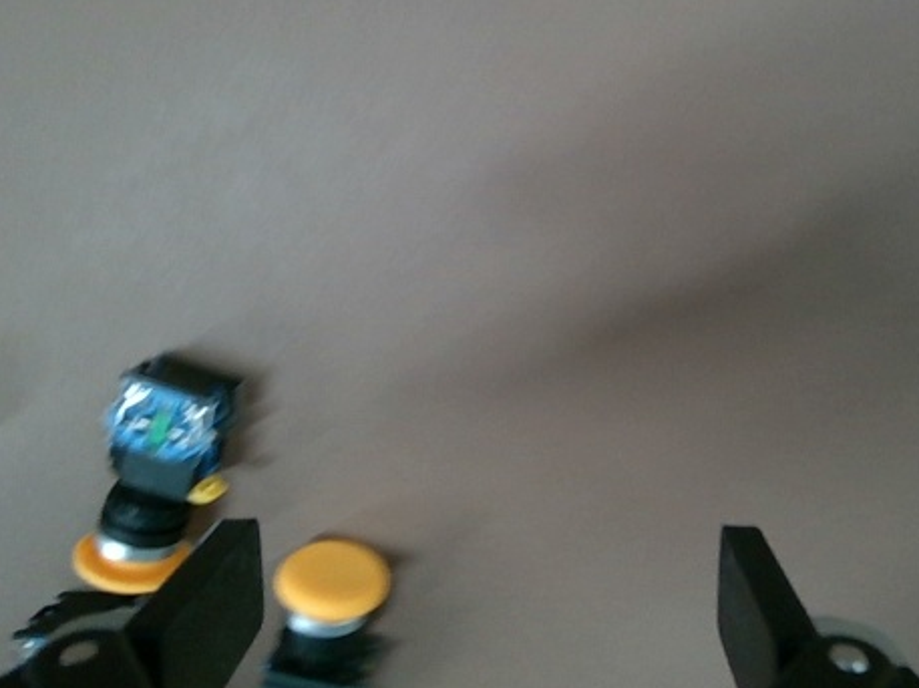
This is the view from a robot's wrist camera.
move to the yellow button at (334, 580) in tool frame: left by 2.6 inches, then down by 2.8 inches, then forward by 4.3 inches
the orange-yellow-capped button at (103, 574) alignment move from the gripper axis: left by 5.6 inches, then down by 2.4 inches
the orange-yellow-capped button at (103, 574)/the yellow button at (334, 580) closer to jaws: yellow button
